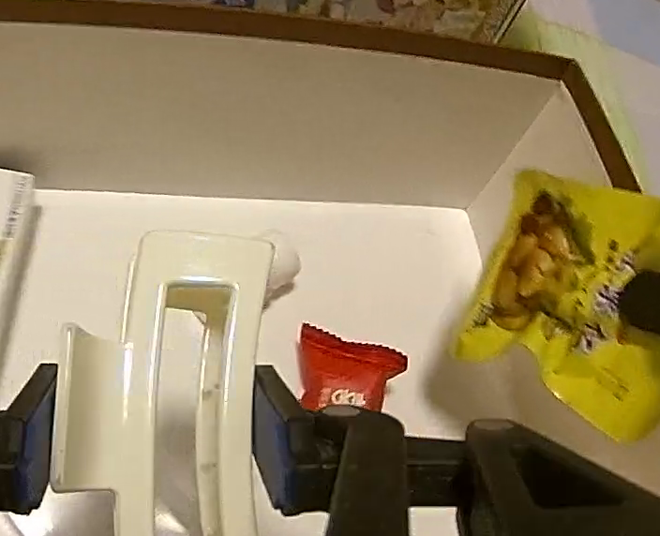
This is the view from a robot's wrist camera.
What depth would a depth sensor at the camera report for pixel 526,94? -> 30.7 cm
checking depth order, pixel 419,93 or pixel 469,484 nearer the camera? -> pixel 469,484
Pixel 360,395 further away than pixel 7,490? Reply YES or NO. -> YES
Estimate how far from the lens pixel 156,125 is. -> 28.1 cm
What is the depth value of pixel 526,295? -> 25.8 cm
